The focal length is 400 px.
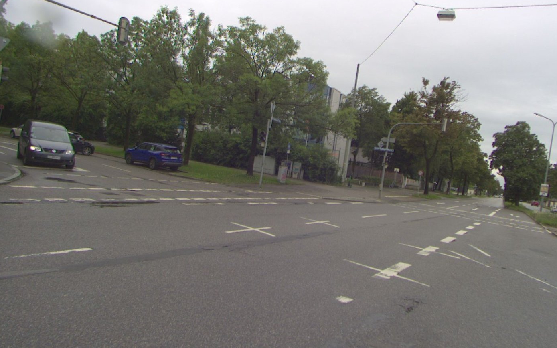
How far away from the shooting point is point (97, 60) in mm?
39003

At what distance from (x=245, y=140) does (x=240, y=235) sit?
3260cm

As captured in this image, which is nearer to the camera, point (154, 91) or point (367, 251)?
point (367, 251)

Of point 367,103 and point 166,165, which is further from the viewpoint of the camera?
point 367,103

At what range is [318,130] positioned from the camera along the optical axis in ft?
88.6

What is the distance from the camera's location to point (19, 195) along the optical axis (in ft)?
31.2

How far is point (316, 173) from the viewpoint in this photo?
3661 centimetres

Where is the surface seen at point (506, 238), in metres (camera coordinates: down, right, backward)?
(2.34, 8.61, -14.45)

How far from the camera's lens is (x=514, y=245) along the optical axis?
40.4 ft

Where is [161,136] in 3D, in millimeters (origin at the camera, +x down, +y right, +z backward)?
(-4151, -13654, -47123)

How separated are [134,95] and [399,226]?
960 inches

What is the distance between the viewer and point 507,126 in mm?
52373

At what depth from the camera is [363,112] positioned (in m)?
48.6

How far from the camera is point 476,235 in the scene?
1387cm

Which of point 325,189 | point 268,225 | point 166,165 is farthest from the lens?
point 325,189

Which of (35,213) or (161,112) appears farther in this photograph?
(161,112)

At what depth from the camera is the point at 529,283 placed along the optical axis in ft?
23.1

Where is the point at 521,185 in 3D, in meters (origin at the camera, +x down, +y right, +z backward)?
(1.40, 30.12, -47.32)

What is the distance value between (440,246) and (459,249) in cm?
54

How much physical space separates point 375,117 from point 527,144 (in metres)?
20.7

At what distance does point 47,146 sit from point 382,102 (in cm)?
3693

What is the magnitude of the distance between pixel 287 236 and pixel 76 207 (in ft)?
15.4

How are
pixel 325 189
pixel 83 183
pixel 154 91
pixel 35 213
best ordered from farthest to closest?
1. pixel 325 189
2. pixel 154 91
3. pixel 83 183
4. pixel 35 213
